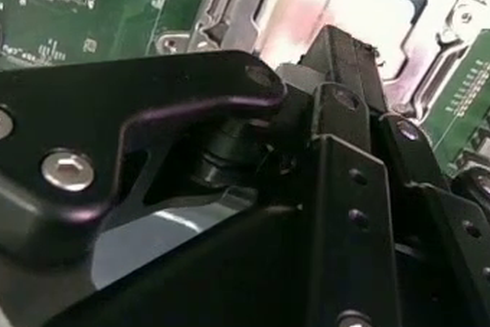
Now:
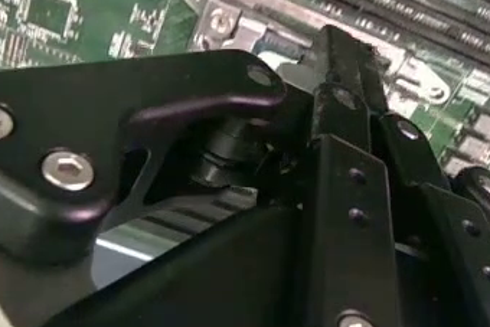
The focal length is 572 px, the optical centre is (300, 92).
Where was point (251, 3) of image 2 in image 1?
out of view
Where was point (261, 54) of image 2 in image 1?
out of view
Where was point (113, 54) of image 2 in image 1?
out of view
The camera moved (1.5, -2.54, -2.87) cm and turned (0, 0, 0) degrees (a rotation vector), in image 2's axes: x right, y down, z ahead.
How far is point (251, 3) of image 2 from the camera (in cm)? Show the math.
Same point in image 1: out of view, so can't triangulate
Estimated depth ≈ 19.6 cm
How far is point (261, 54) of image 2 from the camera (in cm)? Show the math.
Same point in image 1: out of view, so can't triangulate
Estimated depth ≈ 19.9 cm
